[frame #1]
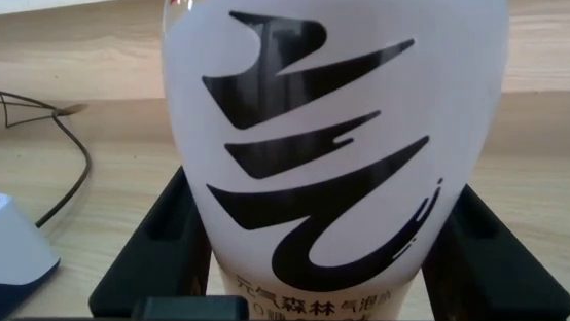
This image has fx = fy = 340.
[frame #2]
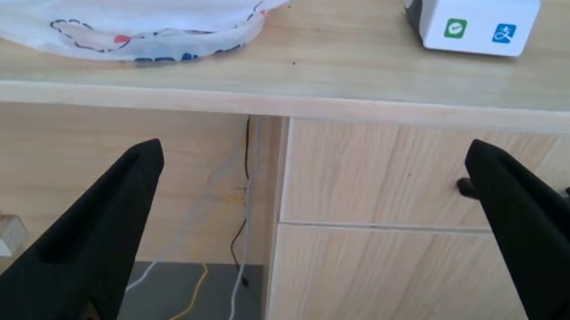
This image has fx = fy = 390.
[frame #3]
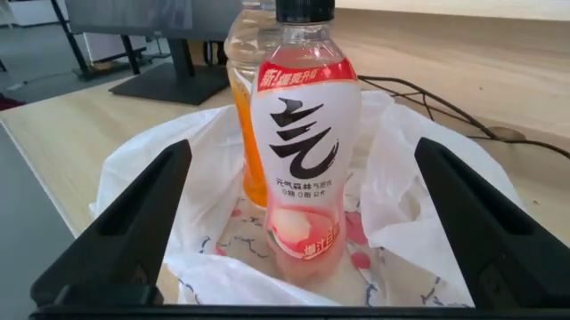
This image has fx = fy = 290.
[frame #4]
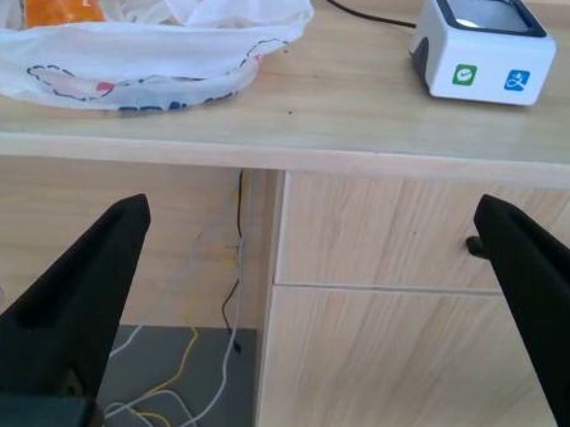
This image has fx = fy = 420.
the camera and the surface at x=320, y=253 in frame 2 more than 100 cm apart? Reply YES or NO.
NO
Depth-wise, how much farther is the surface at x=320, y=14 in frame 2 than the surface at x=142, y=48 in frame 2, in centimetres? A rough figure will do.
11 cm
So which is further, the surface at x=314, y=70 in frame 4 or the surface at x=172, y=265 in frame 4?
the surface at x=172, y=265 in frame 4
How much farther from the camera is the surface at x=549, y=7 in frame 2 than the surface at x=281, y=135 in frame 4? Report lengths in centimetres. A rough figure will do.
19 cm
